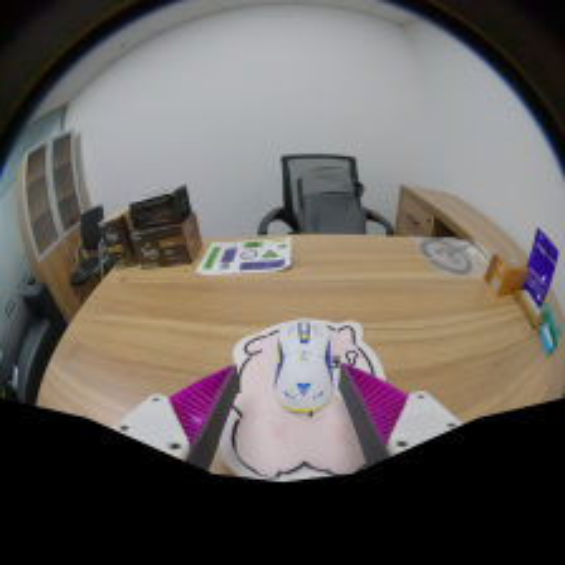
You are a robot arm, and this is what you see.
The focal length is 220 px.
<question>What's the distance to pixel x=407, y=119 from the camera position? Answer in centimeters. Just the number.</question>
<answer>109.8</answer>
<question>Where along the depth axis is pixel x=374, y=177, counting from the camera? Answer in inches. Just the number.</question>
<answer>56.9</answer>
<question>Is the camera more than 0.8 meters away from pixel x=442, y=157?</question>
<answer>yes</answer>
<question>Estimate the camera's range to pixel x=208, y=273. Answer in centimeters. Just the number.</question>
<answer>44.3</answer>
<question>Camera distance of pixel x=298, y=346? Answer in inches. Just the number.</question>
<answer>9.2</answer>
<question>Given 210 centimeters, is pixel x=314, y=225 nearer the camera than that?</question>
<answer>yes</answer>
